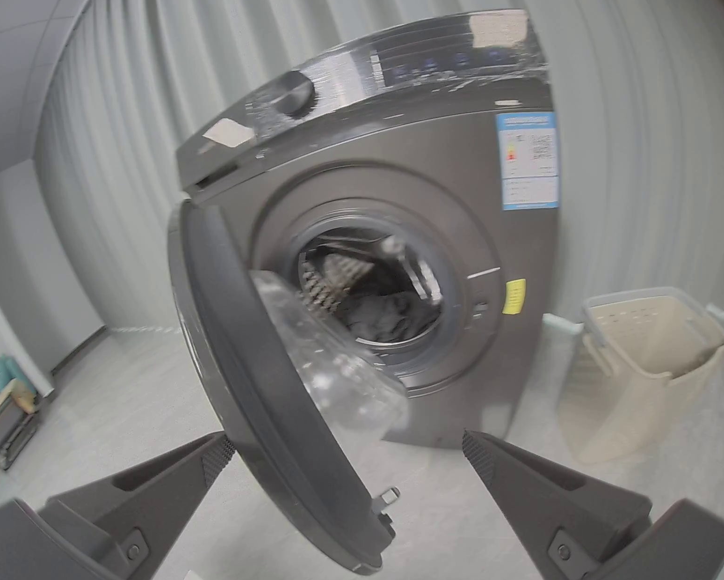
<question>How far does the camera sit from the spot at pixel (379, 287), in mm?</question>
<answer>693 millimeters from the camera.</answer>
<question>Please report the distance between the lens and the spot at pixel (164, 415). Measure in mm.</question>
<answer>The depth is 843 millimeters.</answer>
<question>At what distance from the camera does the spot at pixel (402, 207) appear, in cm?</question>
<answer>The camera is 31.2 centimeters from the spot at pixel (402, 207).</answer>
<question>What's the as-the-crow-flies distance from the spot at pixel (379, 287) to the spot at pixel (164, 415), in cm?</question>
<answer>Close to 116.4 centimeters.</answer>
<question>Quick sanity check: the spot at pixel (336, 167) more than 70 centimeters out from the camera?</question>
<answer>no</answer>
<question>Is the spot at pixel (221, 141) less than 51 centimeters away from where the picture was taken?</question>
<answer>yes</answer>
